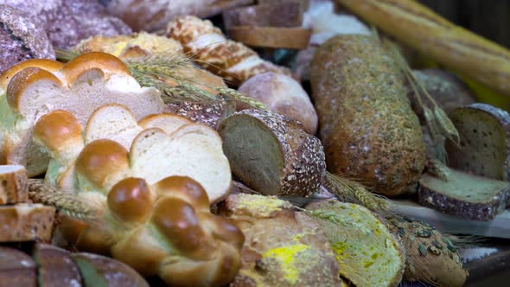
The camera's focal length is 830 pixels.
**Question:** I'm trying to figure out if the dark rye bread @ 366,114 or the braided bread loaf @ 143,146 is closer to the camera. Which? Answer in JSON.
**Answer:** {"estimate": "braided bread loaf"}

**Question:** How wide is the dark rye bread @ 366,114 from the gripper's point of view, in inches? Answer in JSON.
**Answer:** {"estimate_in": 5.4}

